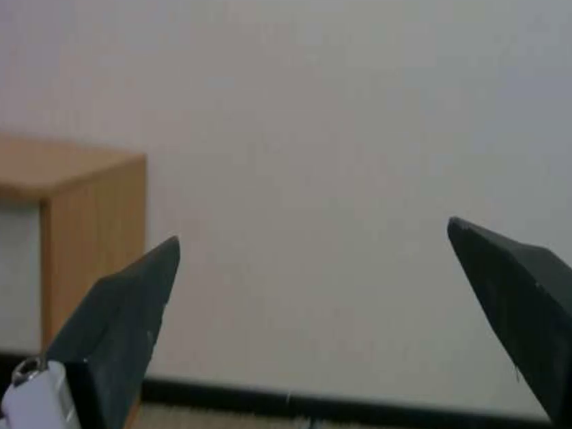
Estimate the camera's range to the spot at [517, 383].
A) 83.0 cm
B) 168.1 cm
A)
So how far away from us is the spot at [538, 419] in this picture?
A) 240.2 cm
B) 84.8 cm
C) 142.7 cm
B)
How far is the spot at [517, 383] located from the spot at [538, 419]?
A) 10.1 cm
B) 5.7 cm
A)
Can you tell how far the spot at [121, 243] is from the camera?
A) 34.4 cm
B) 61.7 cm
B)
